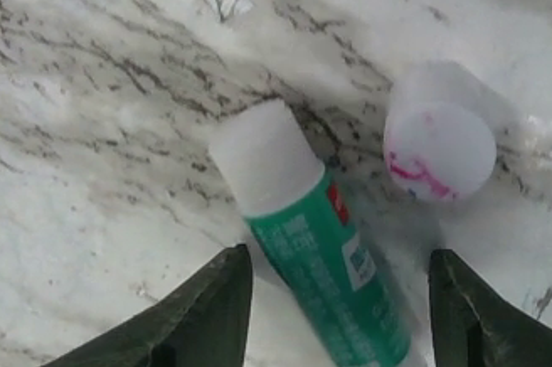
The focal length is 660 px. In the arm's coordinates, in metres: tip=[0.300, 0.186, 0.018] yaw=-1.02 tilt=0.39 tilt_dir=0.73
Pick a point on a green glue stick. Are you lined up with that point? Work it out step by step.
Green glue stick: pixel (293, 206)
Spot straight below the gripper: (337, 262)
Error right in the picture ≈ -0.006 m
Error up in the picture ≈ 0.023 m
Picture right, in the arm's axes = (cos(yaw), sin(yaw)) = (cos(-1.02), sin(-1.02)) = (0.523, -0.852)
Picture up, in the arm's axes = (-sin(yaw), cos(yaw)) = (0.852, 0.523)
Move = error right · picture right + error up · picture up = -0.006 · (0.523, -0.852) + 0.023 · (0.852, 0.523) = (0.016, 0.017) m
Target = tip + move = (0.300, 0.186) + (0.016, 0.017) = (0.316, 0.203) m
Distance to move = √(0.016² + 0.017²) = 0.023 m
Lined up (within 0.02 m)? 0.023 ≥ 0.02, so no
